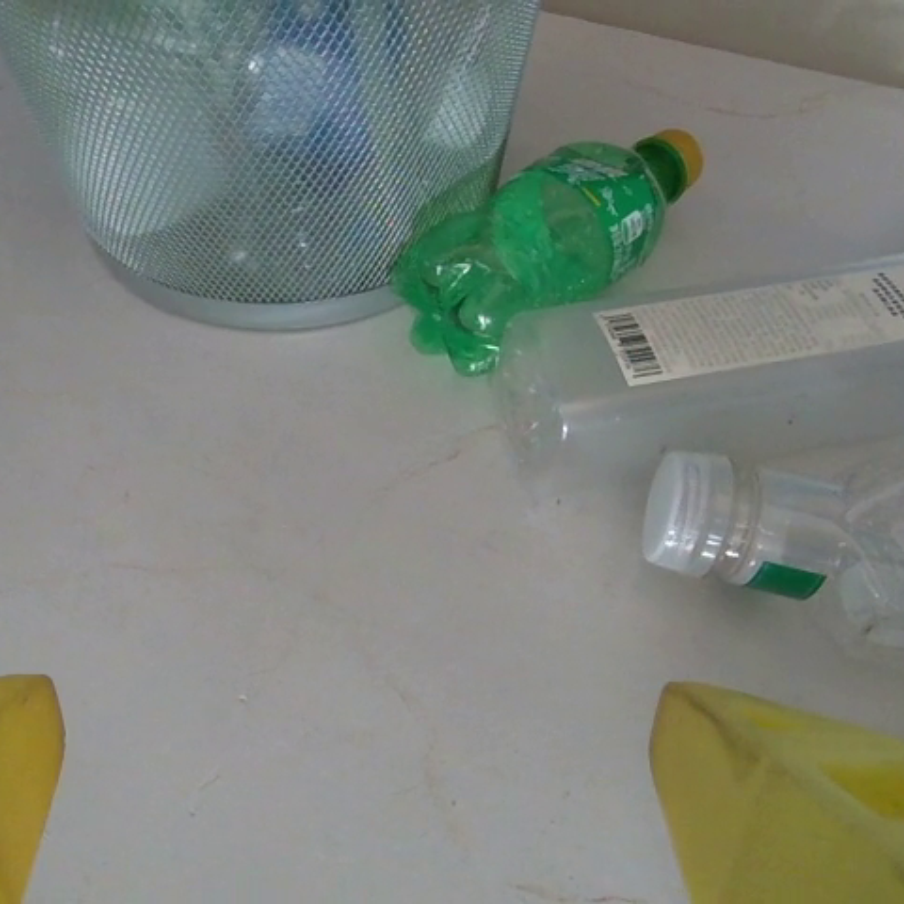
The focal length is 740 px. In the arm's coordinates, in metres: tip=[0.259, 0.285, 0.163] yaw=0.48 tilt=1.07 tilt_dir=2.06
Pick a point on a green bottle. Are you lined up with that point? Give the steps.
Green bottle: pixel (575, 221)
Spot straight below the gripper: (357, 854)
Offset right in the picture ~ 0.083 m
Offset up in the picture ~ 0.212 m
Picture right, in the arm's axes = (cos(yaw), sin(yaw)) = (cos(0.48), sin(0.48)) = (0.887, 0.462)
Picture up, in the arm's axes = (-sin(yaw), cos(yaw)) = (-0.462, 0.887)
Move = offset right * picture right + offset up * picture up = 0.083 * (0.887, 0.462) + 0.212 * (-0.462, 0.887) = (-0.024, 0.226) m
Target = tip + move = (0.259, 0.285) + (-0.024, 0.226) = (0.235, 0.511) m
Distance to move = sqrt((-0.024)**2 + 0.226**2) = 0.227 m
Lined up (within 0.02 m)? 0.227 >= 0.02, so no
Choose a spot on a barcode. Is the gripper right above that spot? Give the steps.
Barcode: pixel (629, 339)
Spot straight below the gripper: (357, 854)
Offset right in the picture ~ 0.091 m
Offset up in the picture ~ 0.148 m
Picture right, in the arm's axes = (cos(yaw), sin(yaw)) = (cos(0.48), sin(0.48)) = (0.887, 0.462)
Picture up, in the arm's axes = (-sin(yaw), cos(yaw)) = (-0.462, 0.887)
Move = offset right * picture right + offset up * picture up = 0.091 * (0.887, 0.462) + 0.148 * (-0.462, 0.887) = (0.012, 0.173) m
Target = tip + move = (0.259, 0.285) + (0.012, 0.173) = (0.271, 0.458) m
Distance to move = sqrt(0.012**2 + 0.173**2) = 0.173 m
Lined up (within 0.02 m)? 0.173 >= 0.02, so no
